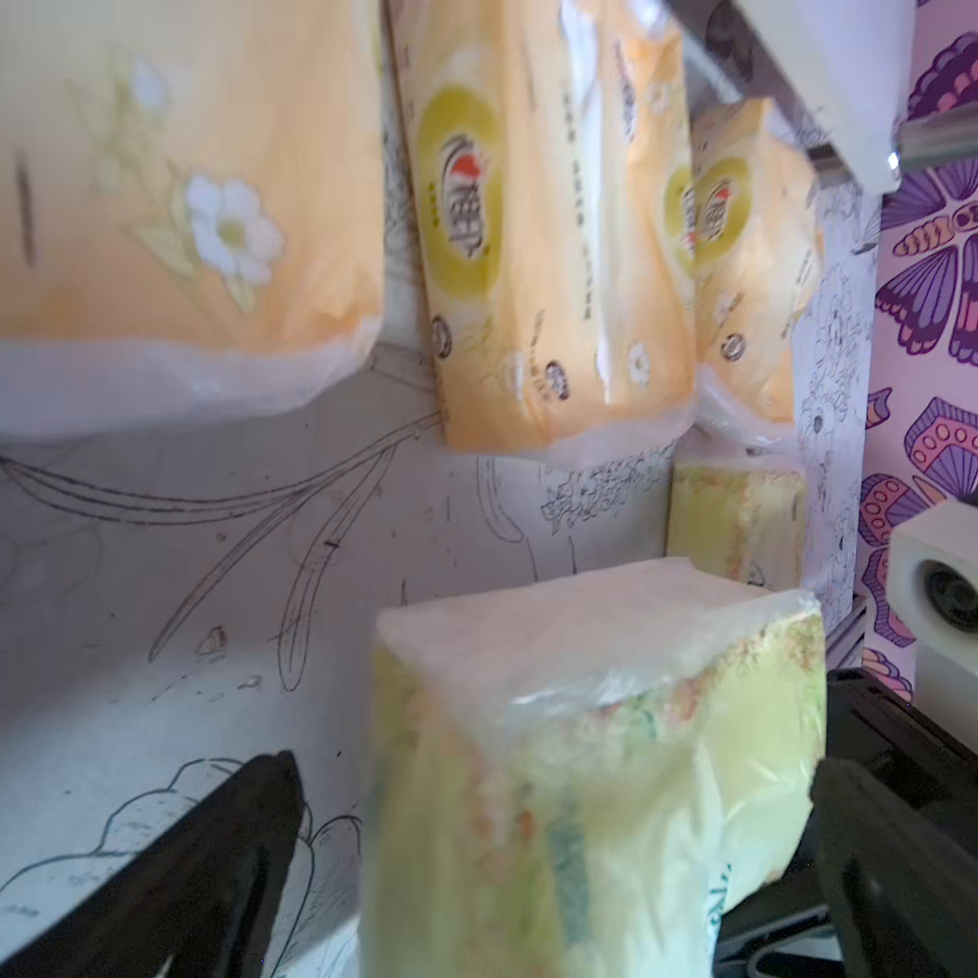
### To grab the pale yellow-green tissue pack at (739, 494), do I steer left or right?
right

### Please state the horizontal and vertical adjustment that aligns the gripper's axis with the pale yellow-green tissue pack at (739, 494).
8.3 centimeters to the right, then 3.2 centimeters down

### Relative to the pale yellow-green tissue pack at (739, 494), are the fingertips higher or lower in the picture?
lower

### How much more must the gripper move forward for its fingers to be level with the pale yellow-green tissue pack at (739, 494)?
about 16.0 centimeters

